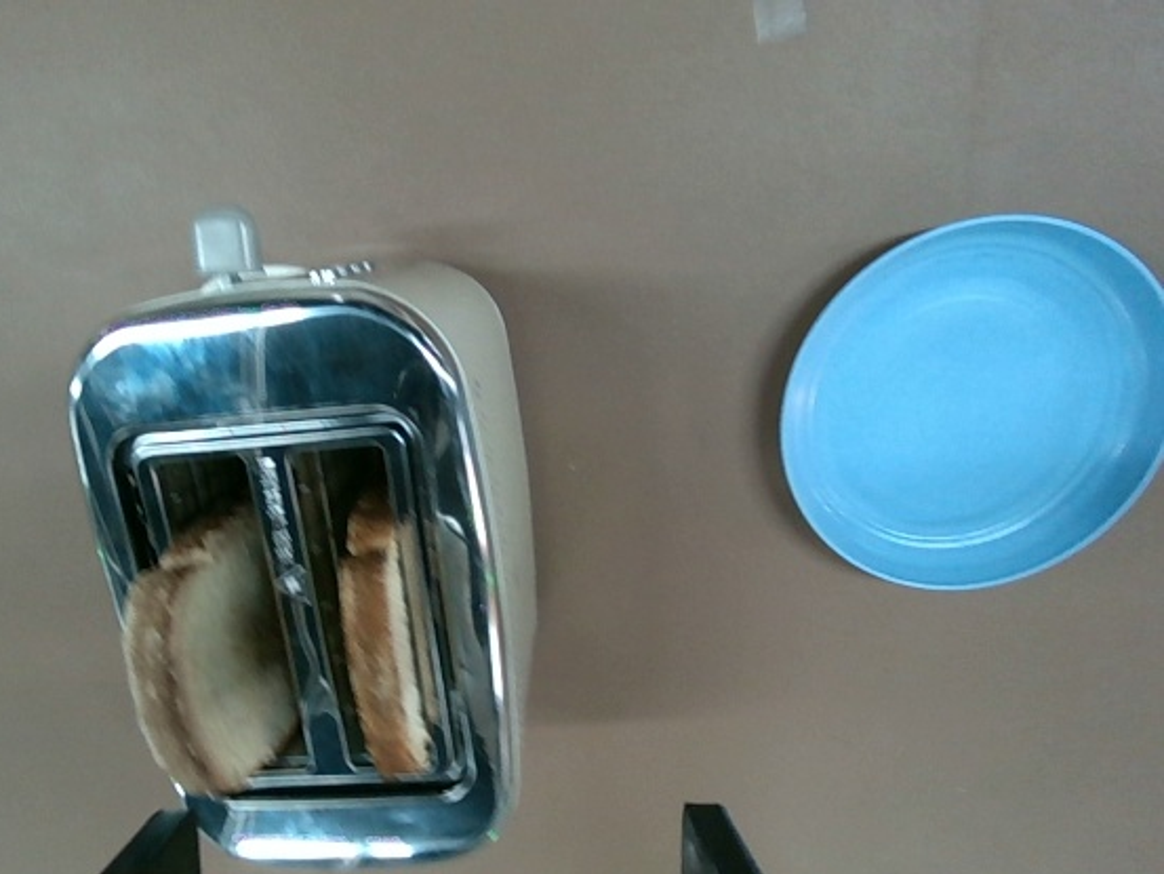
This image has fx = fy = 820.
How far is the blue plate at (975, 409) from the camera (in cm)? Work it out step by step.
Actual size: about 19.9 cm
Edges: (972, 220), (972, 586)
Apparent size = 586 - 220 = 366 px
Depth = focal length * actual size / apparent size = 820 * 19.9 / 366 = 44.6 cm
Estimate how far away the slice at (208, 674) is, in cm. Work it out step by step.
Actual size: about 10.0 cm
Edges: (181, 537), (233, 793)
Apparent size = sqrt((233 - 181)^2 + (793 - 537)^2) = 261 px
Depth = focal length * actual size / apparent size = 820 * 10.0 / 261 = 31.4 cm
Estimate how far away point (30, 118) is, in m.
0.43
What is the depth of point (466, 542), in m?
0.30
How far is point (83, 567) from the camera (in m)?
0.52
